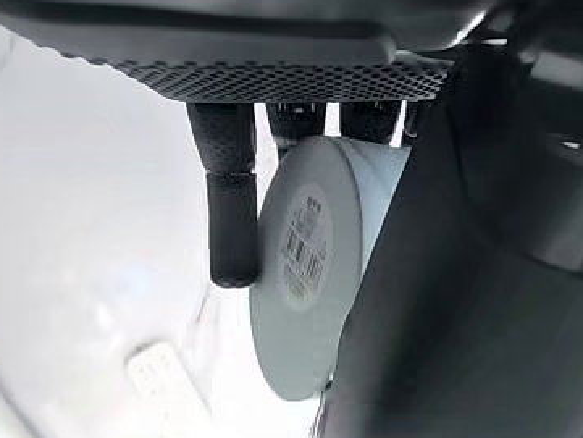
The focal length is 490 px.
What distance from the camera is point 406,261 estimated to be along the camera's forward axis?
0.235 ft

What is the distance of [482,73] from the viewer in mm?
62

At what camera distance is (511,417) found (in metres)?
0.069

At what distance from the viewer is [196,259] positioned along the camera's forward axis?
2.710ft

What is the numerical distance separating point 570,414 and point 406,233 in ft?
0.111

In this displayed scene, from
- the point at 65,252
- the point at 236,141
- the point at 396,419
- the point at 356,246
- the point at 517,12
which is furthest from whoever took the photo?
the point at 65,252

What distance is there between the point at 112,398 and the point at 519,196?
0.790 meters

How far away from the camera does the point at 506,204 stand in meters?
0.059

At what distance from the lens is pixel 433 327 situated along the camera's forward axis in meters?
0.068

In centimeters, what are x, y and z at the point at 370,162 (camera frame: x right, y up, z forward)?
(1.8, 1.3, 10.9)

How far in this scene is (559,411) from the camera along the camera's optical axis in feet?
0.220

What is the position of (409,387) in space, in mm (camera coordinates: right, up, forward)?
(18, -25, 73)

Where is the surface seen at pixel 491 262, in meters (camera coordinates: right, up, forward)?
(0.026, -0.006, 0.062)

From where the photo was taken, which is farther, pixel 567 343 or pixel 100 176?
pixel 100 176

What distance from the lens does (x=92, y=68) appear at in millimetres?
791

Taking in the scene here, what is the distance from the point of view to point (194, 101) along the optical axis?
0.102m

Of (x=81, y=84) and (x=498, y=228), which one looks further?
(x=81, y=84)

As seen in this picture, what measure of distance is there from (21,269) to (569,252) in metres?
0.776

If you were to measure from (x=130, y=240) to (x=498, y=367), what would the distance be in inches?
30.33

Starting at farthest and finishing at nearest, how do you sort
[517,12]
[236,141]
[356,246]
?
[236,141], [356,246], [517,12]

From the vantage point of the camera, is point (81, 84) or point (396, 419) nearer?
point (396, 419)

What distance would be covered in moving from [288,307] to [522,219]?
77 mm

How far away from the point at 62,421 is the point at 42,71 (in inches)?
19.68
